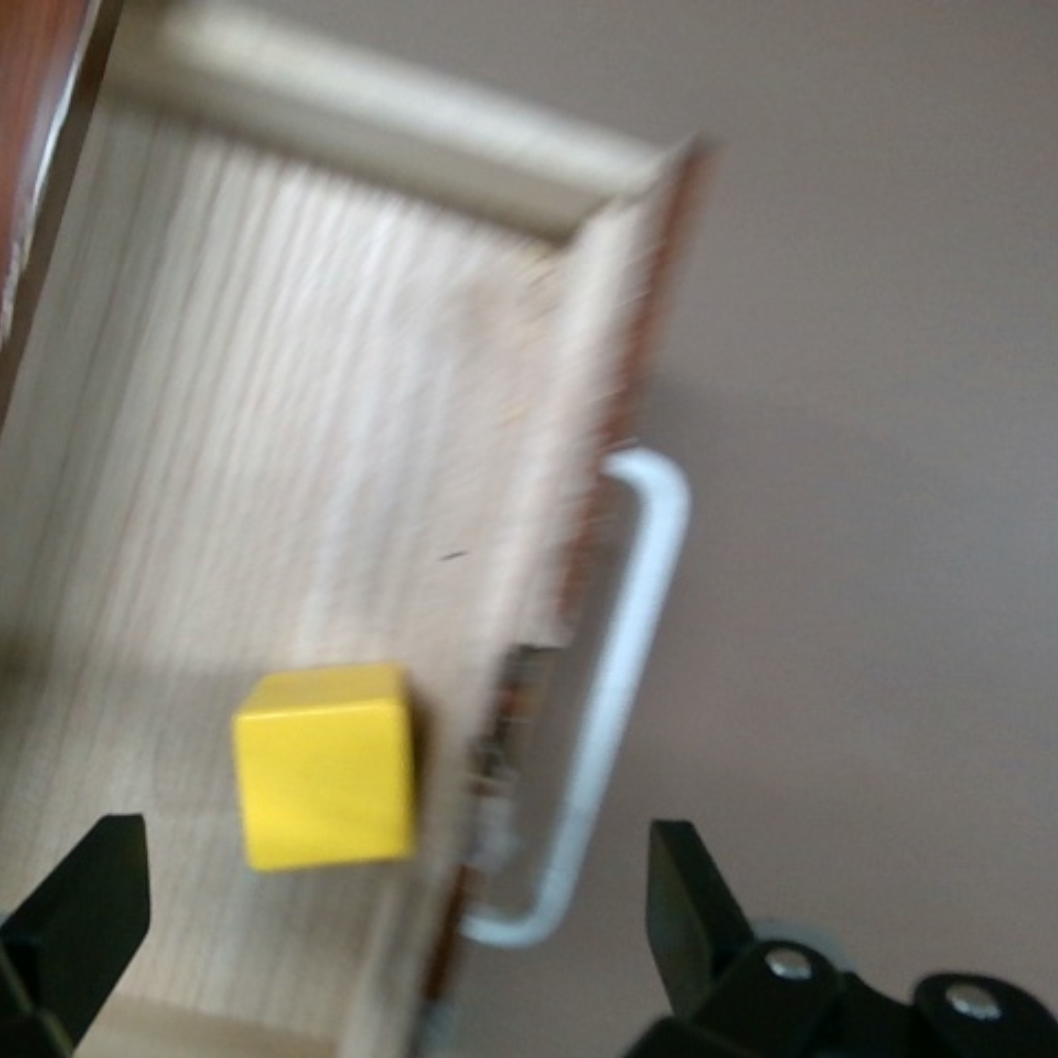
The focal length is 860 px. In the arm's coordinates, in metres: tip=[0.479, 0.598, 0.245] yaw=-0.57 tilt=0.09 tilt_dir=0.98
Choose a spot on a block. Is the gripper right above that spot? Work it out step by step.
Block: pixel (327, 765)
Going straight down, the gripper lands at: (427, 709)
Gap right in the picture ≈ -0.029 m
Gap up in the picture ≈ -0.010 m
Picture right, in the arm's axes = (cos(yaw), sin(yaw)) = (cos(-0.57), sin(-0.57)) = (0.842, -0.540)
Picture up, in the arm's axes = (-sin(yaw), cos(yaw)) = (0.540, 0.842)
Move = gap right * picture right + gap up * picture up = -0.029 * (0.842, -0.540) + (-0.010) * (0.540, 0.842) = (-0.030, 0.007) m
Goal = tip + move = (0.479, 0.598) + (-0.030, 0.007) = (0.449, 0.605) m
Length of the move = sqrt((-0.030)^2 + 0.007^2) = 0.031 m
Lined up (within 0.02 m)? 0.031 >= 0.02, so no
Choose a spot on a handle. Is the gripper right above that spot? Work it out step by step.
Handle: pixel (611, 684)
Going straight down, the gripper lands at: (427, 709)
Gap right in the picture ≈ 0.062 m
Gap up in the picture ≈ 0.004 m
Picture right, in the arm's axes = (cos(yaw), sin(yaw)) = (cos(-0.57), sin(-0.57)) = (0.842, -0.540)
Picture up, in the arm's axes = (-sin(yaw), cos(yaw)) = (0.540, 0.842)
Move = gap right * picture right + gap up * picture up = 0.062 * (0.842, -0.540) + 0.004 * (0.540, 0.842) = (0.054, -0.030) m
Goal = tip + move = (0.479, 0.598) + (0.054, -0.030) = (0.533, 0.568) m
Length of the move = sqrt(0.054^2 + (-0.030)^2) = 0.062 m
Lined up (within 0.02 m)? 0.062 >= 0.02, so no
